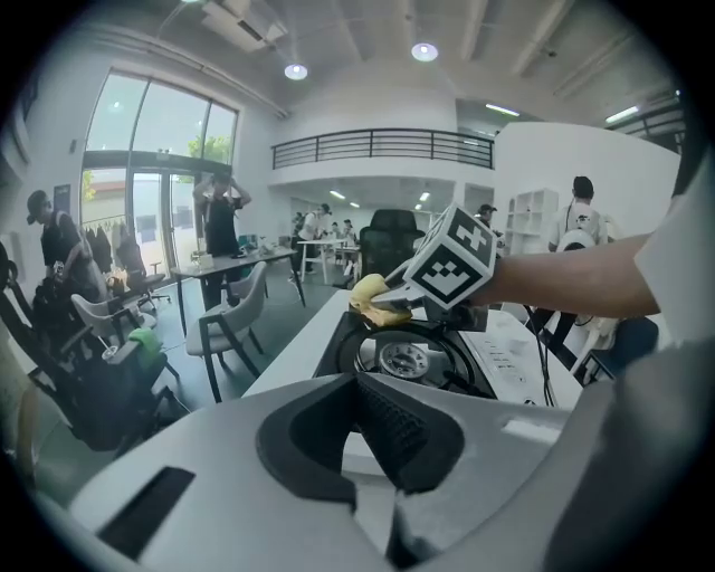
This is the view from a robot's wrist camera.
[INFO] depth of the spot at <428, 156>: 327 cm
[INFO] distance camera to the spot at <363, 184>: 455 cm
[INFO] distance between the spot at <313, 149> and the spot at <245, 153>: 185 cm
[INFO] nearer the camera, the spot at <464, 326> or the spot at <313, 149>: the spot at <464, 326>
